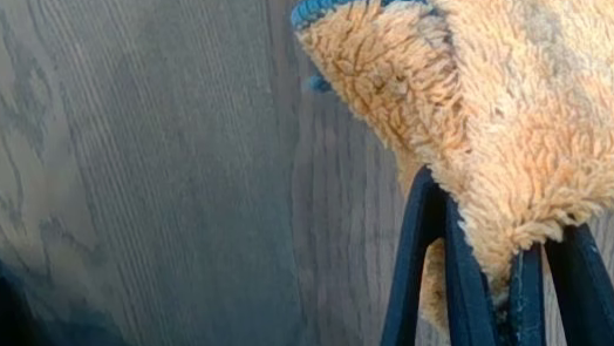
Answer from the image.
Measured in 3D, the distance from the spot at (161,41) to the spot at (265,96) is 67 mm.
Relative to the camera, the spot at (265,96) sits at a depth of 459 mm.
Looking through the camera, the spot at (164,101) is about 472 mm away.
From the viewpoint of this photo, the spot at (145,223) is 512 mm away.
